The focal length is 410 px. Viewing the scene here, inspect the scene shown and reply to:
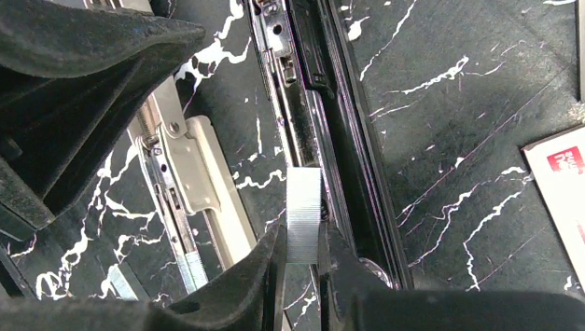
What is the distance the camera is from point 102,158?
132 mm

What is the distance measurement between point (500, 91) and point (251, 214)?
12.9cm

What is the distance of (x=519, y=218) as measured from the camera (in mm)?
148

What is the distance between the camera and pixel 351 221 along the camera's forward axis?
163mm

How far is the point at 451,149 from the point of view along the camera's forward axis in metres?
0.157

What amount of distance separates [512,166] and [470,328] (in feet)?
0.444

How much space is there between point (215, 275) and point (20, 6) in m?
0.149

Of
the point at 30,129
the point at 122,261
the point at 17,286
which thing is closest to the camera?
the point at 30,129

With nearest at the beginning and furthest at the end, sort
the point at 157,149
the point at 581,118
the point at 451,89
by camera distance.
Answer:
1. the point at 581,118
2. the point at 451,89
3. the point at 157,149

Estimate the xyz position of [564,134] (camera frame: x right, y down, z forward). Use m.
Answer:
(0.091, -0.010, 0.128)

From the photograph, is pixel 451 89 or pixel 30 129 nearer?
pixel 30 129

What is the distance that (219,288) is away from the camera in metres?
0.087

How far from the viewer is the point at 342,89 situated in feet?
0.541

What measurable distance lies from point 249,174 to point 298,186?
65 mm

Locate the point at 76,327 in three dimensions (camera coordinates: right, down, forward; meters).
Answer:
(-0.017, 0.013, 0.033)

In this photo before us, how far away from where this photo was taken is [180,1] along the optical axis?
0.706 ft

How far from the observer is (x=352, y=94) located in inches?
6.62

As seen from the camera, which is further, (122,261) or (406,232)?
(122,261)

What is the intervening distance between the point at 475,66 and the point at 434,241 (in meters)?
0.072

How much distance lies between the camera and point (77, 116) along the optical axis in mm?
111

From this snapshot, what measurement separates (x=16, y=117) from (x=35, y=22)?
0.035m

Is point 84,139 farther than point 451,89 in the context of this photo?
No

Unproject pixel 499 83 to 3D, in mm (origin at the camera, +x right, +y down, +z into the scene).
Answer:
(77, -31, 146)
